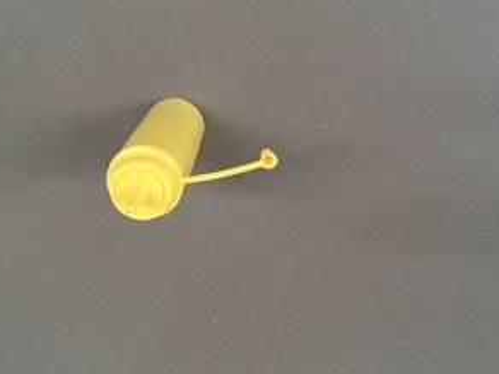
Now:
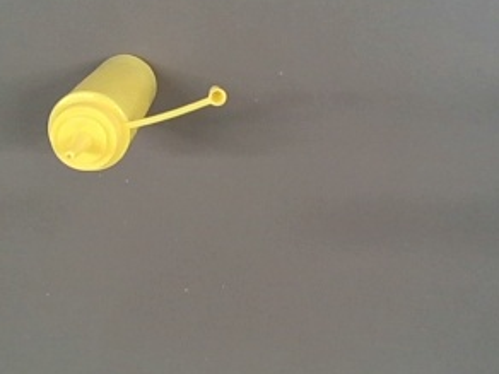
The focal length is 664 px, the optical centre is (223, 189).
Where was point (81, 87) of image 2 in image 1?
[138, 139]
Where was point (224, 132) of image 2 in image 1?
[266, 178]
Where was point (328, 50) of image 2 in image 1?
[372, 108]
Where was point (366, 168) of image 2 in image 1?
[398, 221]
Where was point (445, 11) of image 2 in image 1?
[487, 79]
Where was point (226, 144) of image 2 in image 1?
[266, 188]
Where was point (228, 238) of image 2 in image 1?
[260, 276]
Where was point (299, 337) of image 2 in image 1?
out of view
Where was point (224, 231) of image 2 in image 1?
[257, 269]
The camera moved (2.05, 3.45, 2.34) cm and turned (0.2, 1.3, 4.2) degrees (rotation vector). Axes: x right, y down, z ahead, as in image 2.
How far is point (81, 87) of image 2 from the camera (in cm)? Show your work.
Match in image 1: (138, 139)
Lens distortion: small
Corrected for the turn = (138, 139) rotated by (-0.2, -1.3, -4.2) degrees = (119, 148)
Disparity in y = 148 - 87 = 61 px
Pixels from centre = 148 - 189 = -41 px
Depth = (focal length × move down - pixels from centre × move ahead) / disparity = (664 × 3.45 - (-41) × 2.34) / 61 = (2290.8 - (-95.94)) / 61 = 2386.74 / 61 = 39.1 cm
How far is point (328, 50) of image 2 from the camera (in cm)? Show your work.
Match in image 1: (372, 108)
Lens distortion: small
Corrected for the turn = (372, 108) rotated by (-0.2, -1.3, -4.2) degrees = (350, 101)
Disparity in y = 101 - 50 = 51 px
Pixels from centre = 101 - 189 = -88 px
Depth = (focal length × move down - pixels from centre × move ahead) / disparity = (664 × 3.45 - (-88) × 2.34) / 51 = (2290.8 - (-205.92)) / 51 = 2496.72 / 51 = 49.0 cm
